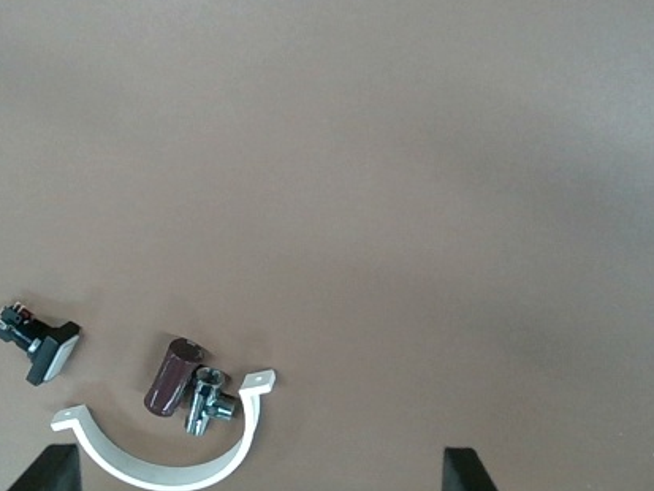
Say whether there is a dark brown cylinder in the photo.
Yes, there is a dark brown cylinder in the photo.
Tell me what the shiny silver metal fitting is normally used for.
It is normally used to join pipes or tubes together.
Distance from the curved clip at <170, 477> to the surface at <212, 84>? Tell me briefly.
Best guess: 343 millimeters.
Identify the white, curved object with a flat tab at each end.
A pipe clip or bracket
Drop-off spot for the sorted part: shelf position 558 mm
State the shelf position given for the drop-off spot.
The drop-off spot is at shelf position 558 mm.
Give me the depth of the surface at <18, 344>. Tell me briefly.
Estimated at 491 millimeters.
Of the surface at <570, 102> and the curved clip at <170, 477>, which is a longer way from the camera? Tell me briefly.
The curved clip at <170, 477> is the farther one.
